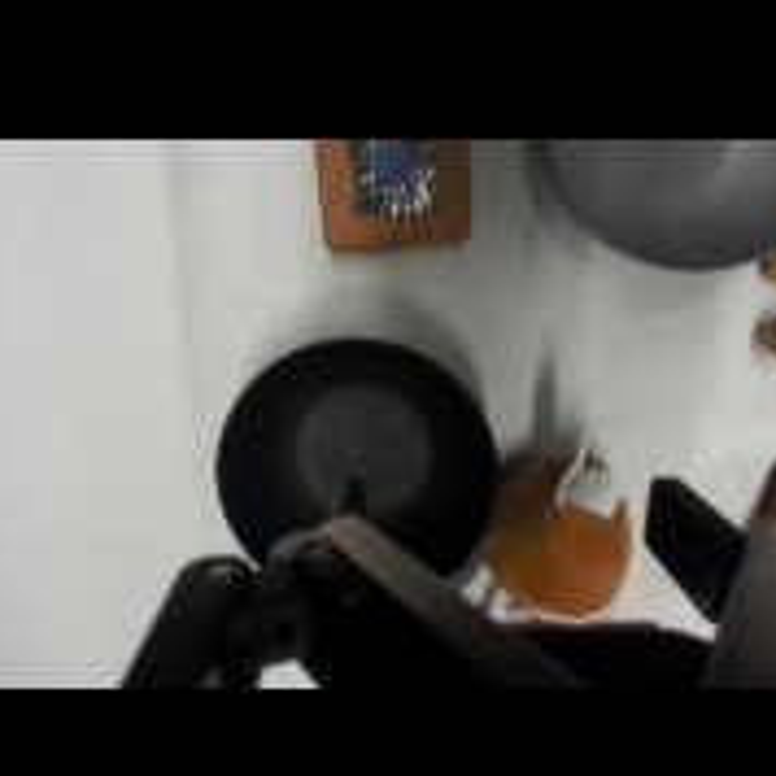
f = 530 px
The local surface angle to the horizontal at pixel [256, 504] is 62 degrees.
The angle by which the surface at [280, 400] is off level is 64 degrees.
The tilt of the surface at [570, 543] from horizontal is 4 degrees.
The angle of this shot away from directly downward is 11 degrees.
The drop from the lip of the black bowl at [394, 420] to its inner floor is 2.3 inches.
